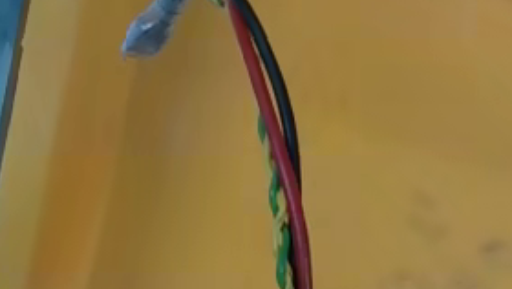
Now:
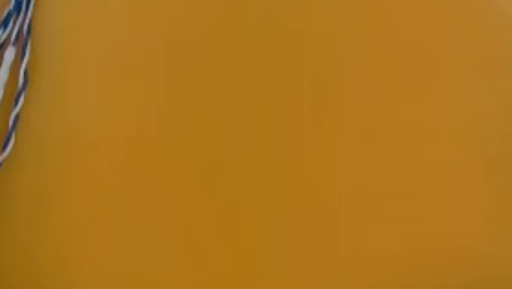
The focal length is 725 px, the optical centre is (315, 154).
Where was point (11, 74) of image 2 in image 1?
out of view
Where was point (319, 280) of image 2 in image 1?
out of view
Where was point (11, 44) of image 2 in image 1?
out of view
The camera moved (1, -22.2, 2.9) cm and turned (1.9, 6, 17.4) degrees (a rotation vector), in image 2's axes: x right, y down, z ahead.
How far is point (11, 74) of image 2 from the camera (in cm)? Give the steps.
Match in image 1: out of view, so can't triangulate
Depth ≈ 20.7 cm
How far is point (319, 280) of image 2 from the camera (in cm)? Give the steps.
Match in image 1: out of view, so can't triangulate
Depth ≈ 23.1 cm
